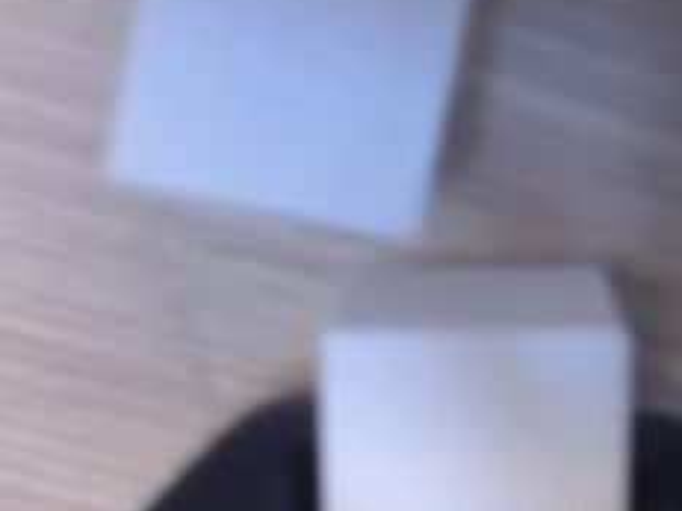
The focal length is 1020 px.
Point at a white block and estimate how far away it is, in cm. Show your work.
Location: (473, 385)
Opposite edges: (320, 444), (627, 444)
Size in the image = 627 - 320 = 307 px
True size ~ 3.3 cm
Depth = focal length * true size / size in the image = 1020 * 3.3 / 307 = 11.0 cm
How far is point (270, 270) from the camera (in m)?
0.125
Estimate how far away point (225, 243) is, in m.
0.124
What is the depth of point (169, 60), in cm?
11.2
